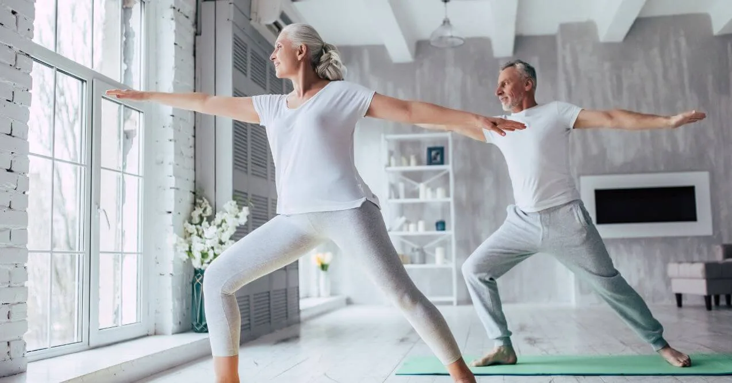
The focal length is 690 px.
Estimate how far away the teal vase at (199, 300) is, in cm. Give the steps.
Endpoints: (197, 268), (199, 333)
Actual span ≈ 39.2 cm
Apparent span = √((199 − 197)² + (333 − 268)²) = 65 px
Distance from the camera = focal length × actual span / apparent span = 690 × 39.2 / 65 = 416.1 cm
